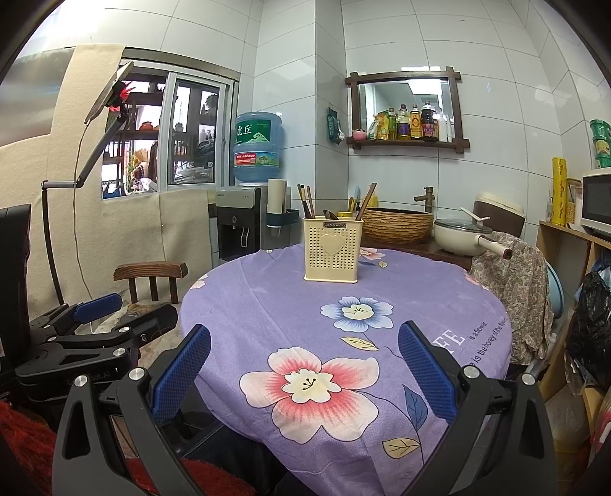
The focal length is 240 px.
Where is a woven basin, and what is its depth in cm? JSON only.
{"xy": [385, 224], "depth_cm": 100.6}
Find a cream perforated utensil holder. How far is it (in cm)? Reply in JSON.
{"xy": [332, 242], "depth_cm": 55.5}
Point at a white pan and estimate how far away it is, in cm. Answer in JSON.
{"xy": [459, 236], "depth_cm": 78.9}
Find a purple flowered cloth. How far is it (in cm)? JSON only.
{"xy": [304, 371], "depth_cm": 27.6}
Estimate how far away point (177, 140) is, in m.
1.091
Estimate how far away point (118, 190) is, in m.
0.907
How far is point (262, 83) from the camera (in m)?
1.225
